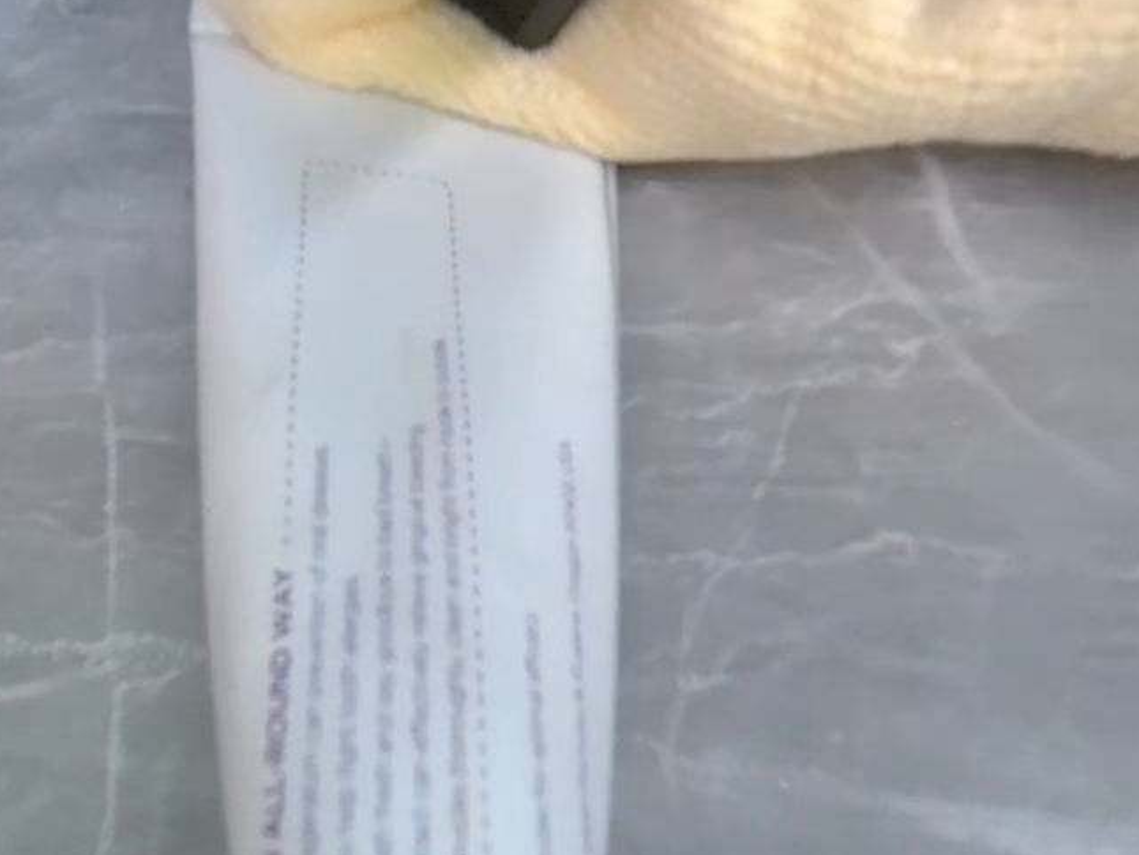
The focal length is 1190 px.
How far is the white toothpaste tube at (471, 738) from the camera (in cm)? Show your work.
Physical size ≈ 3.5 cm
Endpoints: (219, 744), (611, 736)
Size in pixels = sqrt((611 - 219)^2 + (744 - 736)^2) = 392 px
Distance = focal length * physical size / size in pixels = 1190 * 3.5 / 392 = 10.6 cm
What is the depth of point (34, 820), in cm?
11.5
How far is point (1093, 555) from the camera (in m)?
0.11
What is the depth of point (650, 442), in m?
0.12
